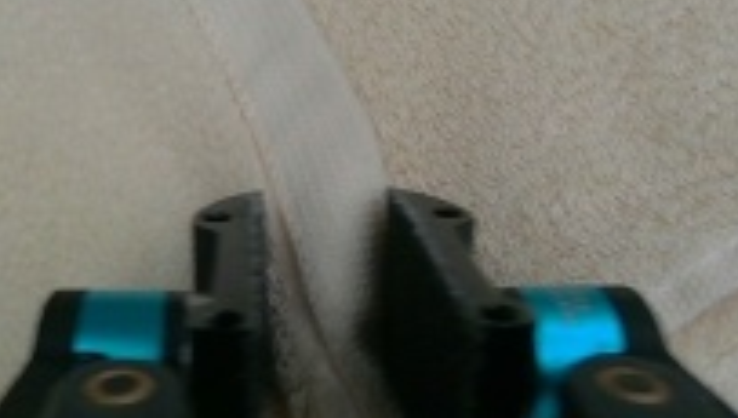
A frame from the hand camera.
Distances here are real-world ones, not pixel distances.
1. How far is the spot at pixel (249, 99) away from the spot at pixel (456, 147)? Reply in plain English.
I'd say 3.9 cm.
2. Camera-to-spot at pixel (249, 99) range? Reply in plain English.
It's 14.7 cm away.
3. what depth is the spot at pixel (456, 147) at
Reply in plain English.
It's about 14.3 cm away.
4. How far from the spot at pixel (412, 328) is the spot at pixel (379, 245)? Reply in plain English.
Just about 2.9 cm.
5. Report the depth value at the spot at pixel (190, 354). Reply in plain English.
The depth is 7.5 cm.
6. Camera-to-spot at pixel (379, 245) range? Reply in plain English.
Roughly 12.4 cm.
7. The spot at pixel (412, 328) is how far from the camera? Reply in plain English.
It's 9.6 cm away.
